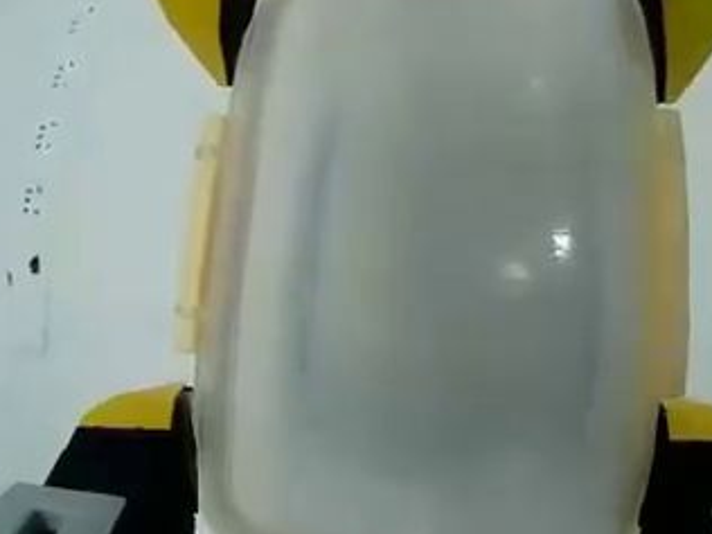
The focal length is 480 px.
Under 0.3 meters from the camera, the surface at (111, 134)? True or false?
True.
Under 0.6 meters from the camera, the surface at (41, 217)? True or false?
True.
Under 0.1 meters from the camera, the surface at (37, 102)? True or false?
False.
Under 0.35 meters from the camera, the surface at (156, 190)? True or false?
True.
